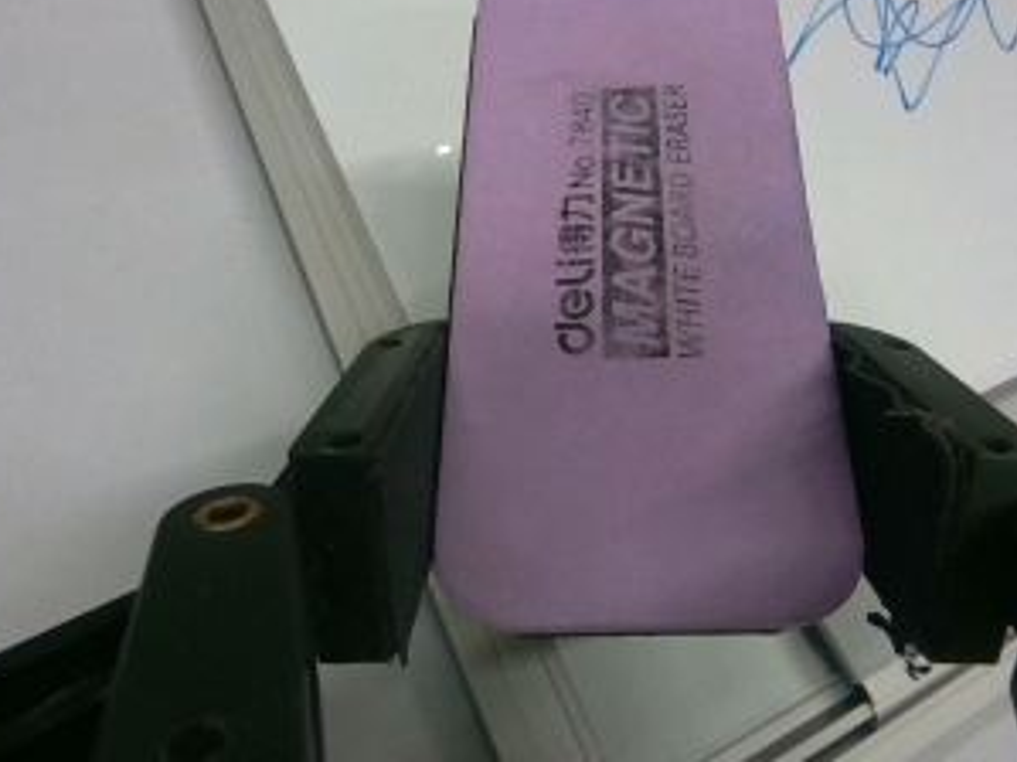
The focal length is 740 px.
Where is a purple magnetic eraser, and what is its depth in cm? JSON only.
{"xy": [647, 498], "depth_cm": 9.0}
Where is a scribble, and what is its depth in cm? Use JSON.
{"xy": [896, 35], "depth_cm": 25.5}
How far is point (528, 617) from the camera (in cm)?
8.6
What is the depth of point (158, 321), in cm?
16.4
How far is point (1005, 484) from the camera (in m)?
0.07
